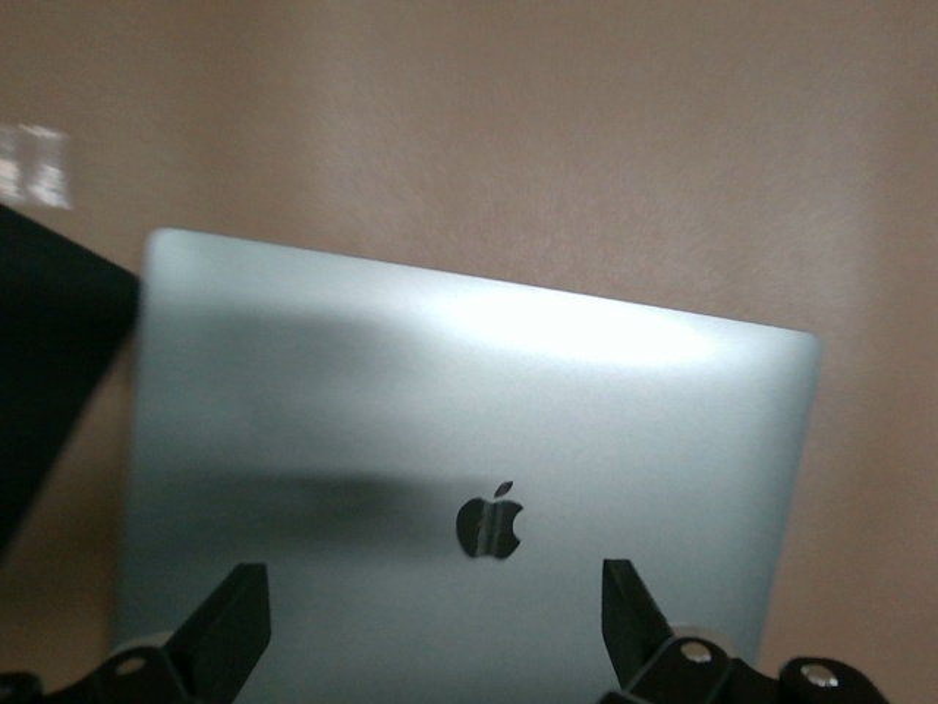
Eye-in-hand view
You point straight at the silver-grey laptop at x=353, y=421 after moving 1.6in left and 1.1in up.
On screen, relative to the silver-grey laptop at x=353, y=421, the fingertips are lower.
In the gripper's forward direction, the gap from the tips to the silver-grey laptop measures 3.3in.
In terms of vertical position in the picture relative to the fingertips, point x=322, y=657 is further down.
